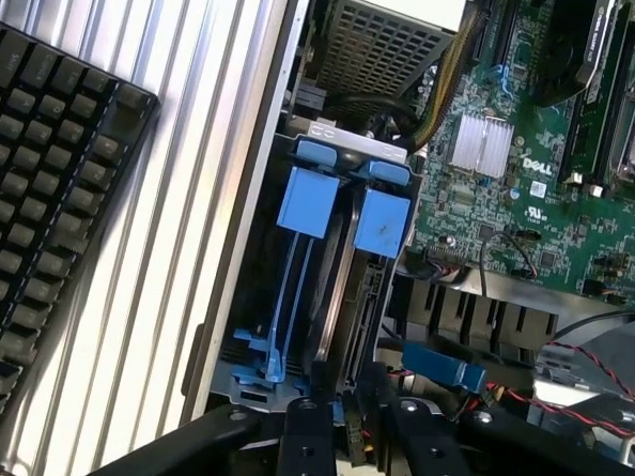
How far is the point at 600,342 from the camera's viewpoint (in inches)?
11.72

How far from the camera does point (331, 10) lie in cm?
18.6

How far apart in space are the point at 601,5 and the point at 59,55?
0.36 meters

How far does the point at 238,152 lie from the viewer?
1.101 ft

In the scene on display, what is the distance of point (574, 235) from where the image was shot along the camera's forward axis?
13.65 inches

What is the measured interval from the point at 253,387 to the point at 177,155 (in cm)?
20.6

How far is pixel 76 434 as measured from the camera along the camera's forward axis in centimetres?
32.1

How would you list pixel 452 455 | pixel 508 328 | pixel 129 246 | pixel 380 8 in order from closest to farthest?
1. pixel 452 455
2. pixel 380 8
3. pixel 508 328
4. pixel 129 246

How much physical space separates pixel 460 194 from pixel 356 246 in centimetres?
18.4

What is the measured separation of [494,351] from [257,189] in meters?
0.18

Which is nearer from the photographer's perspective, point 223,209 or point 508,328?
point 508,328

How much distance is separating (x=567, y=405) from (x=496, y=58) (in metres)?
0.26

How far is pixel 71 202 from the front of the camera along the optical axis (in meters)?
0.29

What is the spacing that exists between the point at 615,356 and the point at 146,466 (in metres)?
0.31

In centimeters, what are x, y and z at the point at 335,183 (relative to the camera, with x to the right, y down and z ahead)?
(0.8, -2.3, 18.1)

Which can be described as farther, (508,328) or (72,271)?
(72,271)

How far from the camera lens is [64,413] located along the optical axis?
12.58 inches

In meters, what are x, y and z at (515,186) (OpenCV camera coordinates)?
(0.161, -0.042, 0.341)

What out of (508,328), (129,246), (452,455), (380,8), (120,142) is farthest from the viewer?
(129,246)

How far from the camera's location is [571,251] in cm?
34.7

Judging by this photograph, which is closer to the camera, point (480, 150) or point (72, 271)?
point (72, 271)

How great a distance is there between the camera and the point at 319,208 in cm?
18.0

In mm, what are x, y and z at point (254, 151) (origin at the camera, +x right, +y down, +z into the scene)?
(-24, -34, 165)
